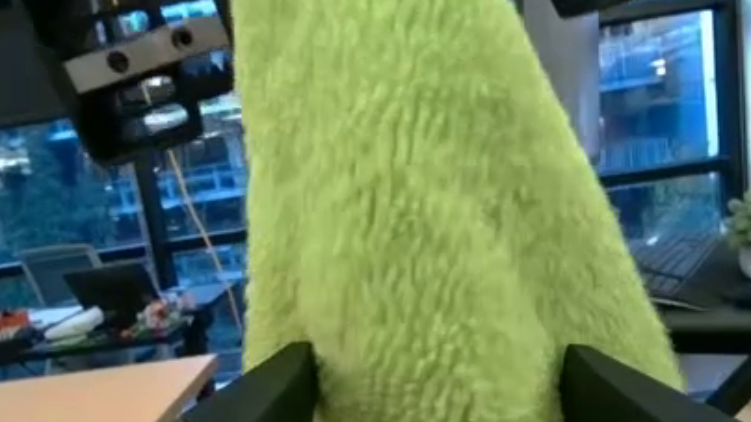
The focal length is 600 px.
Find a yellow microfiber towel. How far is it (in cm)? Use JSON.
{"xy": [441, 264], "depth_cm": 9.7}
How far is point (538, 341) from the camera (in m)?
0.101
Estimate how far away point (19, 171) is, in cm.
335.7
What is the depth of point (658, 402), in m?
0.079
